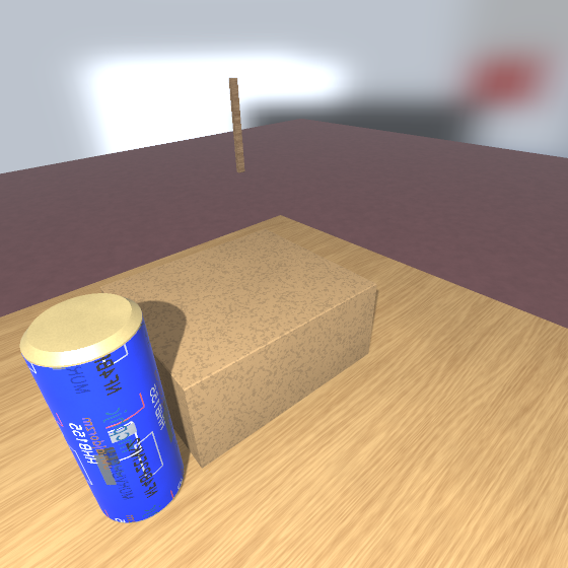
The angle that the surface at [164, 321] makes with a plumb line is 90°.
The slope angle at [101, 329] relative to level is 0°.
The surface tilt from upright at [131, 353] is 0°.
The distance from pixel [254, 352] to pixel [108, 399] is 93 mm.
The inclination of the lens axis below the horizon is 32°.
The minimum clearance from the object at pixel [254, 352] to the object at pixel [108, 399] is 8 mm.
